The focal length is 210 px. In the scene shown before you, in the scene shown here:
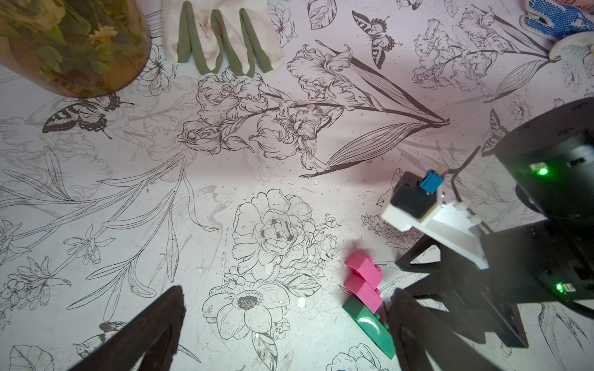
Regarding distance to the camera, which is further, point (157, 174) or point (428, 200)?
point (157, 174)

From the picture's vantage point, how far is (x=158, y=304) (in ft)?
0.265

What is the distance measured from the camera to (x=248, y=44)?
0.902ft

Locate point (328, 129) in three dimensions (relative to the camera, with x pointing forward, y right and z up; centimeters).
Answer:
(29.5, 5.7, 7.0)

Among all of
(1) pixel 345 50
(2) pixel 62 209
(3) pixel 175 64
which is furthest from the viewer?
(1) pixel 345 50

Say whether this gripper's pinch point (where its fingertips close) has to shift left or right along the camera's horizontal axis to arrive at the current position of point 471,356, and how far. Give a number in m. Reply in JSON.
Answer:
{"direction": "right", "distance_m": 0.052}

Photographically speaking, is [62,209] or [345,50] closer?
[62,209]

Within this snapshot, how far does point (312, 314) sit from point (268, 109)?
253 mm

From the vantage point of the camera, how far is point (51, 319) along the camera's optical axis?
20.7 cm

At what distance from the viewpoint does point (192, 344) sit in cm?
22.8

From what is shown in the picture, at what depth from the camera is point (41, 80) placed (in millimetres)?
210

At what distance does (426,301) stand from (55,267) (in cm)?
44.2

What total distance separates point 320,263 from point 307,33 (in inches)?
12.15

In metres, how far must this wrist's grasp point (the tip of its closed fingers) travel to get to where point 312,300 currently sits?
0.188

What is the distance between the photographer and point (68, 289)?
212mm

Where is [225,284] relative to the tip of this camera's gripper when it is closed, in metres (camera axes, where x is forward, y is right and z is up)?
(0.147, -0.072, -0.062)

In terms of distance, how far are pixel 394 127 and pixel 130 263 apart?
0.383 meters

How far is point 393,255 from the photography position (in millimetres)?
289

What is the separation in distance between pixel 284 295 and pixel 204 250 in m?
0.108

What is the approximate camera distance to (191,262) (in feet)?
0.781

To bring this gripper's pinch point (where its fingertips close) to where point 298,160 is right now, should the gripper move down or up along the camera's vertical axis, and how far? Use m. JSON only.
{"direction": "up", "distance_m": 0.078}

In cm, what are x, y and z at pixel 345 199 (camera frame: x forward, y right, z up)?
(28.6, 7.9, -2.3)

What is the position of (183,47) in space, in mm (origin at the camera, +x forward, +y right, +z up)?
(255, -127, 154)

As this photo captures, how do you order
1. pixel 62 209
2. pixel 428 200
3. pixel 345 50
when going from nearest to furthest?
pixel 428 200, pixel 62 209, pixel 345 50

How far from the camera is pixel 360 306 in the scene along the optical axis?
245 mm

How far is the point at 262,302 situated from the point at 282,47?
318mm
